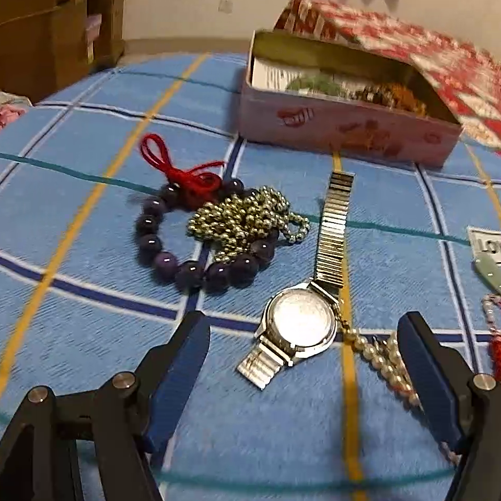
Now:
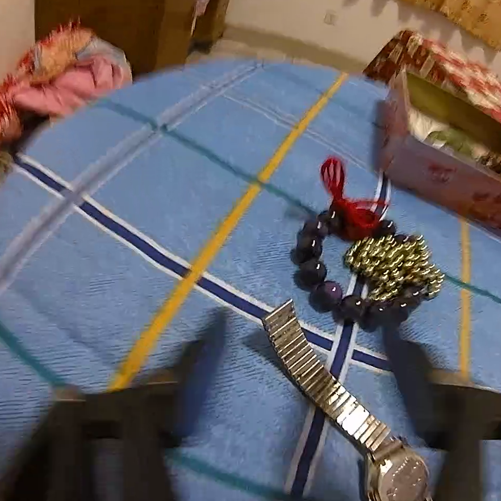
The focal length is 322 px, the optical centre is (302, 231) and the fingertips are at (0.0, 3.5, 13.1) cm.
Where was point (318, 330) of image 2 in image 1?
[161, 303]
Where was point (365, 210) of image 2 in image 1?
[203, 175]
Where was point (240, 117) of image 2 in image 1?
[91, 125]
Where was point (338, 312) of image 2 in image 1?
[177, 281]
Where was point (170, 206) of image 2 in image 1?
[28, 223]
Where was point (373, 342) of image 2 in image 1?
[224, 304]
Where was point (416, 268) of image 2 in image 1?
[258, 218]
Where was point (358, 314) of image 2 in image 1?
[195, 279]
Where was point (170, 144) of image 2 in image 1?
[28, 169]
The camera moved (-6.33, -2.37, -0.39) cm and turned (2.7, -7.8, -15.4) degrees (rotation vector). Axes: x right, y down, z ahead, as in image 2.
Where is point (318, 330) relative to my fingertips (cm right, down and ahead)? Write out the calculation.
Same point in image 1: (161, 303)
Lens distortion: too large to triangulate
Estimated depth ≈ 15.1 cm
Right of the camera ≈ 0.8 cm
Down from the camera ≈ 4.8 cm
Offset = (right, down, depth) - fingertips = (0.8, 4.8, 15.1) - (0.0, 3.5, 13.1) = (0.8, 1.3, 2.0) cm
Between the fingers? no
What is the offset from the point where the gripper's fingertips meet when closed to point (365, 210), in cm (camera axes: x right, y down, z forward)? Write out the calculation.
Same point in image 1: (203, 175)
Lens distortion: small
With the camera's turn undone = (203, 175) rotated by (-2.7, 7.8, 15.4) degrees = (265, 174)
Shift in x = 265 - 365 = -100 px
Pixels from centre = 265 - 302 = -37 px
Depth = (focal length · move right - pixels from centre · move ahead) / shift = (322 · (-6.33) - (-37) · (-0.39)) / (-100) = (-2038.26 - 14.43) / (-100) = -2052.69 / (-100) = 20.5 cm
Right of the camera = (x - centre x) · depth / focal length = (365 - 302) · 20.5 / 322 = 4.0 cm
Down from the camera = (y - centre y) · depth / focal length = (210 - 231) · 20.5 / 322 = -1.3 cm
Offset = (right, down, depth) - fingertips = (4.0, -1.3, 20.5) - (0.0, 3.5, 13.1) = (4.0, -4.8, 7.4) cm
Between the fingers? no
